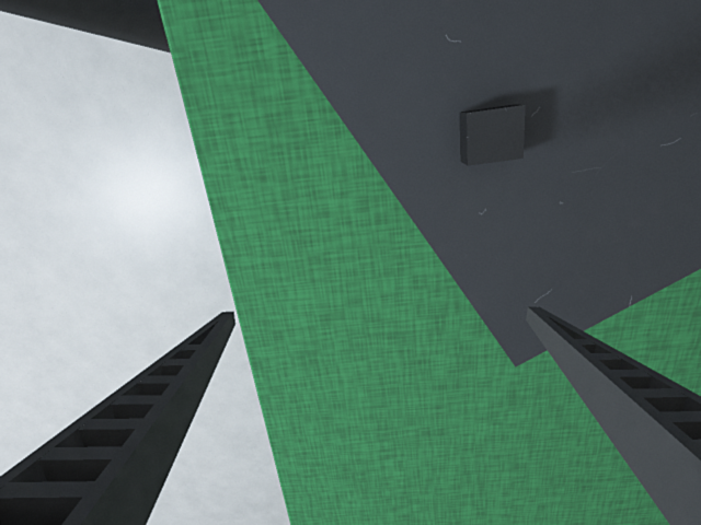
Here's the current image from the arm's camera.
range to the block located at column 492, row 135 = 20.1 centimeters
the block located at column 492, row 135 → the spot at column 537, row 398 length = 20.1 centimeters
direct distance the spot at column 445, row 70–the spot at column 130, row 313 = 103.0 centimeters
depth reading for the spot at column 458, row 117 = 21.2 centimeters
the spot at column 537, row 398 camera range = 29.0 centimeters
extra camera distance the spot at column 66, row 59 compared to the spot at column 535, row 337 = 50.5 centimeters
the spot at column 445, row 70 distance to camera = 20.3 centimeters
the spot at column 219, row 94 camera range = 21.0 centimeters
